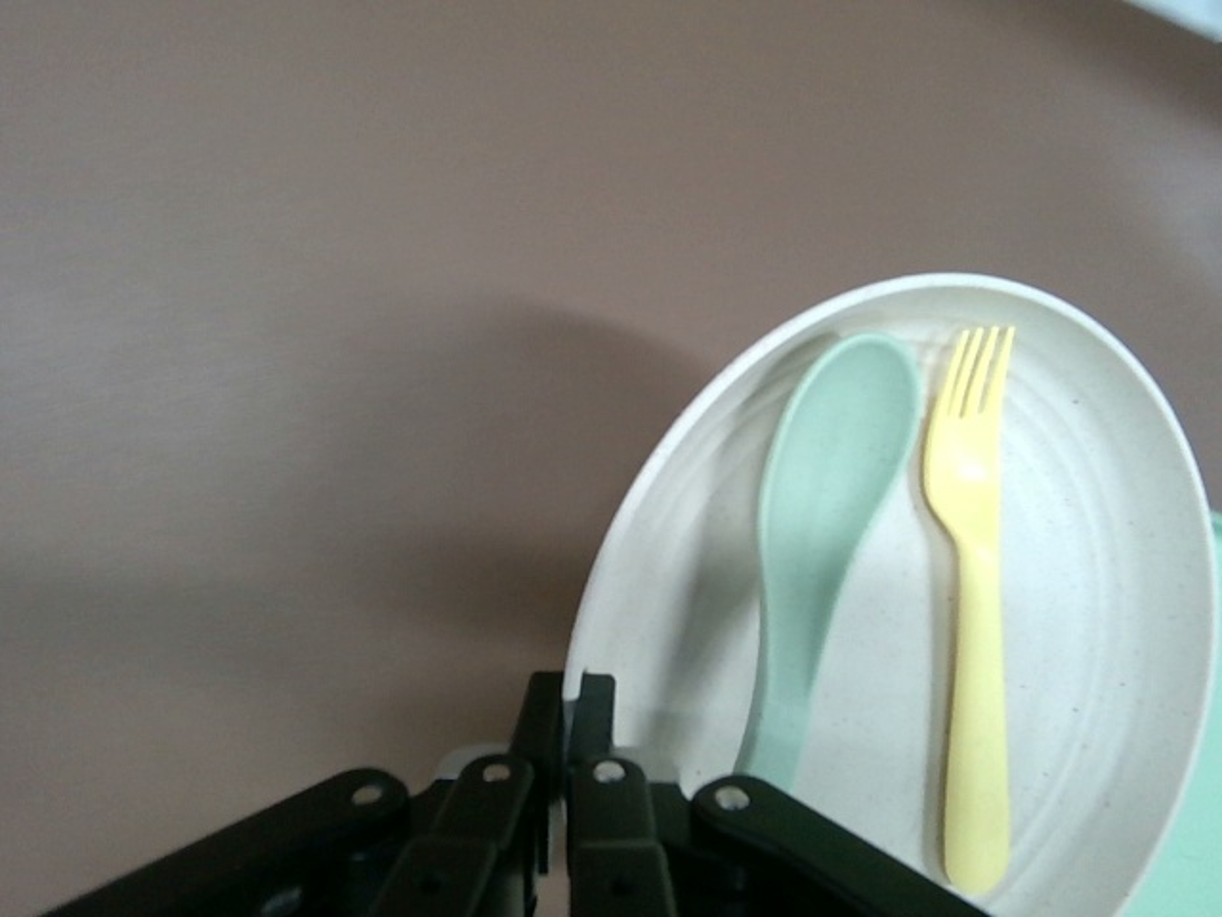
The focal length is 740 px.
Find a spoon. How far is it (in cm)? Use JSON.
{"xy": [846, 434], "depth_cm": 16.7}
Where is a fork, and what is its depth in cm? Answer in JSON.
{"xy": [965, 419], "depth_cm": 17.7}
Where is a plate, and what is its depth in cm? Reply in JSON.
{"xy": [1104, 514], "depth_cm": 19.8}
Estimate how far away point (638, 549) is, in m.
0.159
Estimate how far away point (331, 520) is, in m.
0.248
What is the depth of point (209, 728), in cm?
23.5
